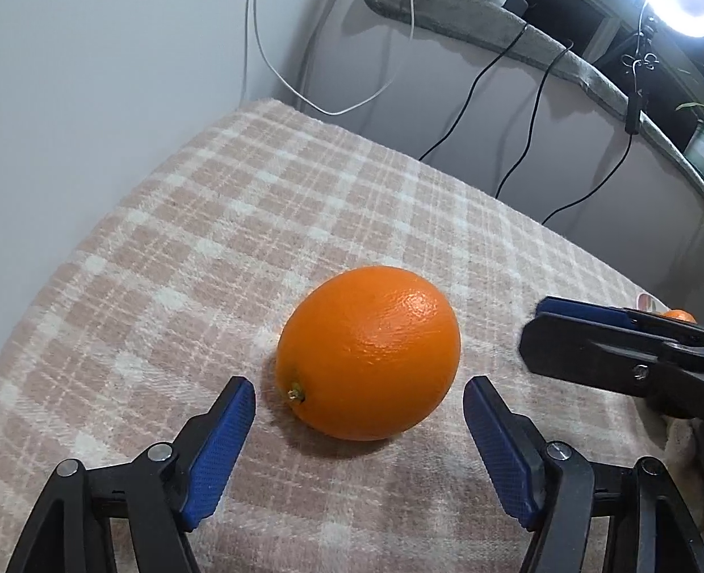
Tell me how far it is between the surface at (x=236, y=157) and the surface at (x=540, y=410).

261 mm

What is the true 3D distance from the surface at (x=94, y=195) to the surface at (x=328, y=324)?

146 mm

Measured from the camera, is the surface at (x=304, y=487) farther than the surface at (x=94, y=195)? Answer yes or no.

no

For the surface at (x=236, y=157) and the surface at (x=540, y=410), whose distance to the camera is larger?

the surface at (x=236, y=157)

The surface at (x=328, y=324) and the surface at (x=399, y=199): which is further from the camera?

the surface at (x=399, y=199)

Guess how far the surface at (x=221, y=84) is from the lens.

235 mm

